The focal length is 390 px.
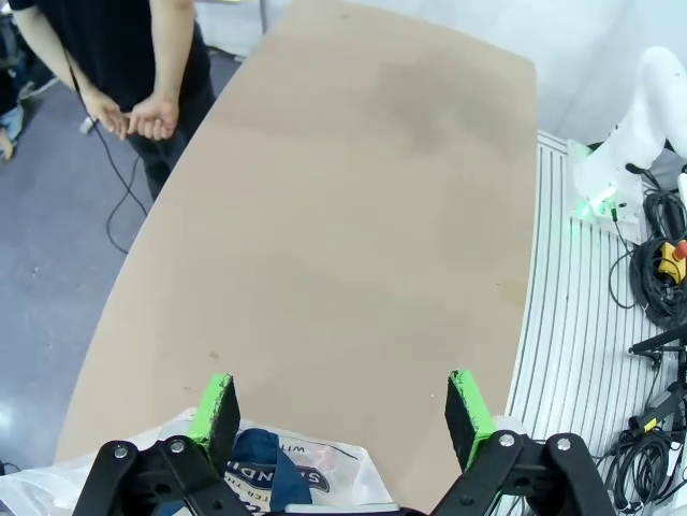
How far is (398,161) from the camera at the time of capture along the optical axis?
62.0 centimetres

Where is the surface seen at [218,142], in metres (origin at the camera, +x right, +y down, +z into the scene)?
(-0.227, -0.232, 0.609)

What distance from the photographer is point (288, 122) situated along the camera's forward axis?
632 millimetres

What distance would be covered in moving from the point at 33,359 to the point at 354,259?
1.526m

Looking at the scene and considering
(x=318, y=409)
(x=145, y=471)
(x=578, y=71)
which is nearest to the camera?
(x=145, y=471)

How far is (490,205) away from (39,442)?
176.2 centimetres

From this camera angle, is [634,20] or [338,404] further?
[634,20]

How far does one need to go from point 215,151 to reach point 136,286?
258 millimetres

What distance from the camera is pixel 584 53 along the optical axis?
105.8 cm

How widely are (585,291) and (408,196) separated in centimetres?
43.7

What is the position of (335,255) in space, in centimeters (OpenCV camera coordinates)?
(-2.3, -3.3, 55.6)

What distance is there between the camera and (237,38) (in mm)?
1573

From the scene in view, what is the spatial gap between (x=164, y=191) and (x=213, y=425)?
565mm

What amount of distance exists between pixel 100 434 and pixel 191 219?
0.352 metres

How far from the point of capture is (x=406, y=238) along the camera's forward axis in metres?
0.574

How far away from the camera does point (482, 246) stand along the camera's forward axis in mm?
579

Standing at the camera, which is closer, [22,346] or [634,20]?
[634,20]

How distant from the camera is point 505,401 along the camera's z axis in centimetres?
50.4

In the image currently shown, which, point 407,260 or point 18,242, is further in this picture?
point 18,242

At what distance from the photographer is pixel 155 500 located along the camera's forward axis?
3.46 inches

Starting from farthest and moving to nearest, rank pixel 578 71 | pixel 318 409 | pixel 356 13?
pixel 578 71 → pixel 356 13 → pixel 318 409

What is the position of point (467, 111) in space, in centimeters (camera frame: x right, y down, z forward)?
(22.3, -32.0, 67.6)

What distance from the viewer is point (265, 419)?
18.68 inches
